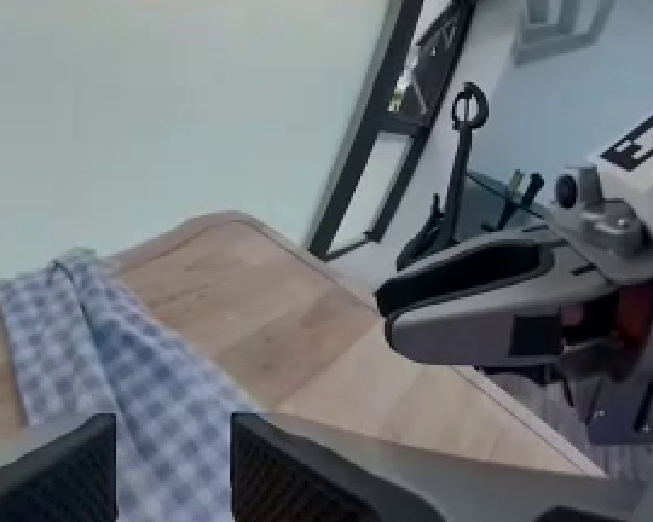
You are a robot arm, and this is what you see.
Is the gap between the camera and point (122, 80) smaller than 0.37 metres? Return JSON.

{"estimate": false}

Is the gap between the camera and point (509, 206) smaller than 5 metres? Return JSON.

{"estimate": true}

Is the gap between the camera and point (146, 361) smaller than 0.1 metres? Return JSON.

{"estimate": false}

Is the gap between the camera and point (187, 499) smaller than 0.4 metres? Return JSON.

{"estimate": true}

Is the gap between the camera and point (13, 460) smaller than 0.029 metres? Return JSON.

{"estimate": false}

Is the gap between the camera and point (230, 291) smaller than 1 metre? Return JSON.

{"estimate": true}

